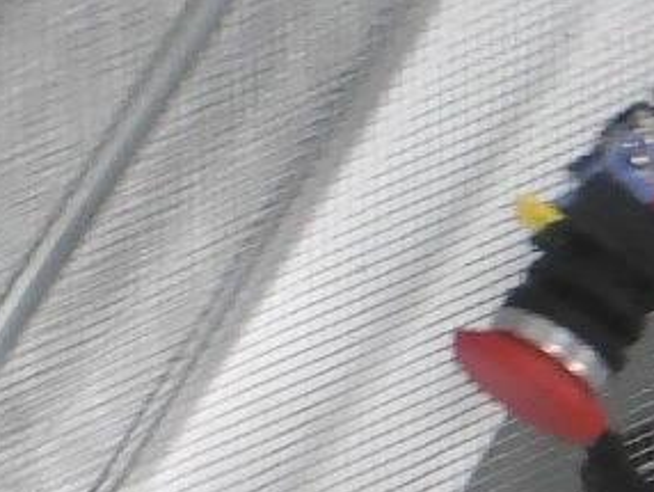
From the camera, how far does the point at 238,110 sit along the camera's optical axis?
0.361m

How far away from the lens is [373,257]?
1.173ft

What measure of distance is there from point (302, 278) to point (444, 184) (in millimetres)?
55

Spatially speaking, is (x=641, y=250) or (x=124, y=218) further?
(x=124, y=218)

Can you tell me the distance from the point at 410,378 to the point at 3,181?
5.57 inches

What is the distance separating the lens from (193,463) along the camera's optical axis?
0.350 metres

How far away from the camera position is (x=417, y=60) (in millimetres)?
370

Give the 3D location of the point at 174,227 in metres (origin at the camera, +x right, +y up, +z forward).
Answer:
(-0.048, 0.006, 0.354)

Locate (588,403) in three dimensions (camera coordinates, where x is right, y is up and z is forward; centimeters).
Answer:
(5.7, -3.4, 24.4)

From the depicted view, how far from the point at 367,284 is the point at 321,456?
0.056m

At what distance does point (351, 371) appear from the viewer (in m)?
0.351

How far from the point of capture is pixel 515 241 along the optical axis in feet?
1.185

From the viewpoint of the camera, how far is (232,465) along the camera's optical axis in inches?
13.74

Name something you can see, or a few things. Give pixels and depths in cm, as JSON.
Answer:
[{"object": "button", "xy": [600, 282], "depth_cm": 24.8}, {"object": "rack", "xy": [236, 387], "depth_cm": 35.3}]

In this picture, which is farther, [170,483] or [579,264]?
[170,483]

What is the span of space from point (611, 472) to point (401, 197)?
25.3 cm

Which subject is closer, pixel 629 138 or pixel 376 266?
pixel 629 138

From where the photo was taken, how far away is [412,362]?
352mm
